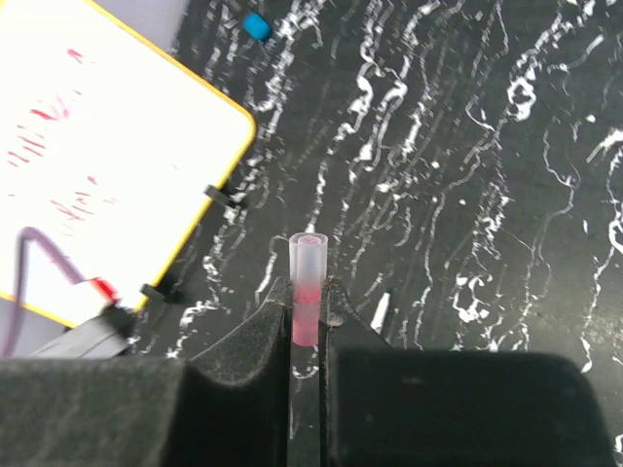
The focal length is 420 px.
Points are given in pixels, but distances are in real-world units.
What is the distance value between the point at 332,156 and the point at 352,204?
0.222 ft

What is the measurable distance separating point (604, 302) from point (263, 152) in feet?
1.298

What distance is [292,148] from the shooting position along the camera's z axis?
51.3cm

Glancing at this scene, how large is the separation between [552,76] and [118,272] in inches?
20.62

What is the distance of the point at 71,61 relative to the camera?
0.457m

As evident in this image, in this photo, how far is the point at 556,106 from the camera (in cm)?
36.3

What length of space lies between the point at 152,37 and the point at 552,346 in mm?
716

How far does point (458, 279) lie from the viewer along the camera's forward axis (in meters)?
0.371

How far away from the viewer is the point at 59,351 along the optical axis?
0.625 feet

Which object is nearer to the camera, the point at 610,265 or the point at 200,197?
the point at 610,265

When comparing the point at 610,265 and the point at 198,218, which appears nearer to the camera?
the point at 610,265

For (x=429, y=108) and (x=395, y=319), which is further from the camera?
(x=429, y=108)

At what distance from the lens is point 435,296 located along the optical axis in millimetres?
377

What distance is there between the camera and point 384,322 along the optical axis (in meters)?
0.396

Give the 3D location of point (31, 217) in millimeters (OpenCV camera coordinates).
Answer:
(-320, -18, 497)

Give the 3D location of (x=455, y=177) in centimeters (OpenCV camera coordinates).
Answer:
(13.7, -5.3, 39.6)

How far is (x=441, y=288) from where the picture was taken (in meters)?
0.377

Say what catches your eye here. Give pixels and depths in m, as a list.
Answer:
- small translucent pink cap (307, 272): 0.143 m
- thin white stick (380, 310): 0.398 m
